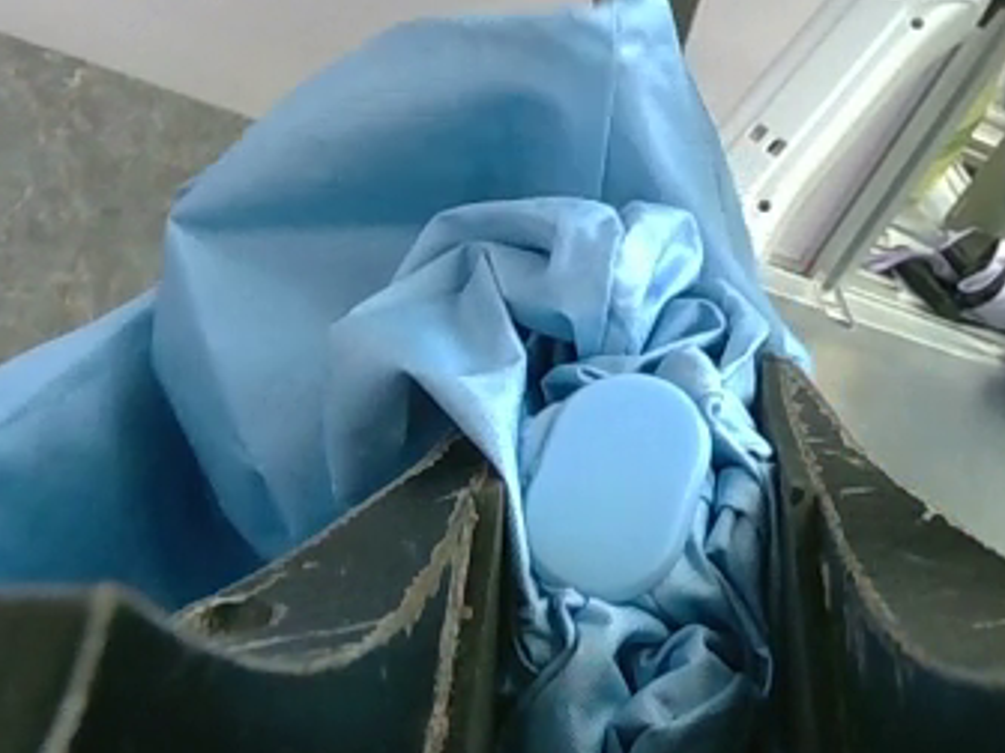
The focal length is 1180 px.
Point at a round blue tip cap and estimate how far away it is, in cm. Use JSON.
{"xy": [620, 473], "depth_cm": 11.0}
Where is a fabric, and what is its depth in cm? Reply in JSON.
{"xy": [486, 219], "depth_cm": 14.8}
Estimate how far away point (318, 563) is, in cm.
8.5
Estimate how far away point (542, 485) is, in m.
0.110
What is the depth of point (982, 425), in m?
0.850
